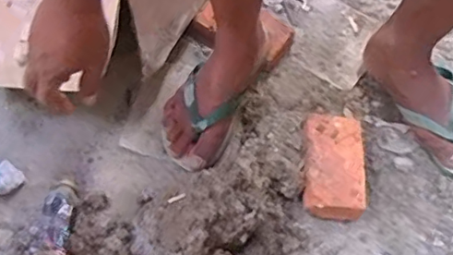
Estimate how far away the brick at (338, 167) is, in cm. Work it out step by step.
Opposite edges: (335, 115), (333, 220)
Actual span ~ 15.5 cm
Span in the image = sqrt((335 - 333)**2 + (220 - 115)**2) = 105 px
Focal length ~ 550 px
Depth = focal length * actual span / span in the image = 550 * 15.5 / 105 = 81.2 cm
